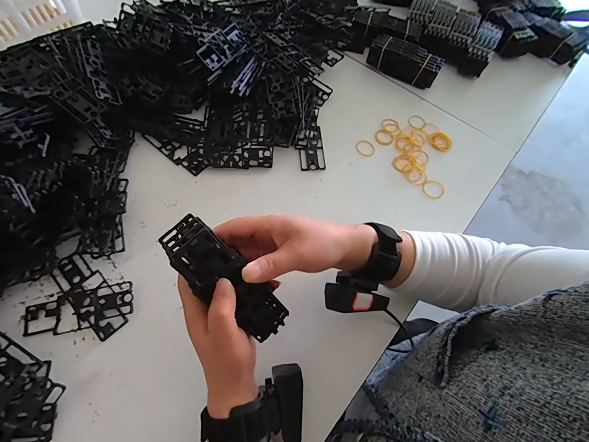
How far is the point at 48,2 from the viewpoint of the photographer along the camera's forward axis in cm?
59.0

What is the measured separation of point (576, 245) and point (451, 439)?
162.5 centimetres

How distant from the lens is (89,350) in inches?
12.98

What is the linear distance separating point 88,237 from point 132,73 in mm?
268

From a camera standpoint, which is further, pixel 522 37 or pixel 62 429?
pixel 522 37

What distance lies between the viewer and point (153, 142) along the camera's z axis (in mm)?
462

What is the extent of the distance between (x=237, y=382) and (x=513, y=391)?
0.649ft

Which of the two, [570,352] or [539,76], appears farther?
[539,76]

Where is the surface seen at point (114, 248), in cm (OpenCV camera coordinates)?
(-22.8, 3.4, 36.9)

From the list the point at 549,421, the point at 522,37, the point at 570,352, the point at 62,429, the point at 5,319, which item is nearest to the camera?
the point at 549,421

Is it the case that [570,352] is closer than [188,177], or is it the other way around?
[570,352]

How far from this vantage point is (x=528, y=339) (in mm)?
215

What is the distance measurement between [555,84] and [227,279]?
2.511 ft

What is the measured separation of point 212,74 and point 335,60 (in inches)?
8.77

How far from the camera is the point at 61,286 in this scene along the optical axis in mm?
358

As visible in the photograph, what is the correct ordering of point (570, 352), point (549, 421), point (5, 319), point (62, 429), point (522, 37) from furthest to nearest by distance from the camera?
point (522, 37) > point (5, 319) > point (62, 429) > point (570, 352) > point (549, 421)

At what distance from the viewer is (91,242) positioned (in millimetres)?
368

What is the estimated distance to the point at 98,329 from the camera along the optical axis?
1.106 ft

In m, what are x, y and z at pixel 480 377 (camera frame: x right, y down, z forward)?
(0.138, 0.116, 0.215)

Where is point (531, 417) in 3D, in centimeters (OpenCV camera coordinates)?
(13.8, 11.4, 17.0)

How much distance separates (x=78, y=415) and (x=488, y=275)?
17.80 inches

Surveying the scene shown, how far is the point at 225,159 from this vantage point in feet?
1.440

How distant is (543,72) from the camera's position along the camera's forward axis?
23.77 inches
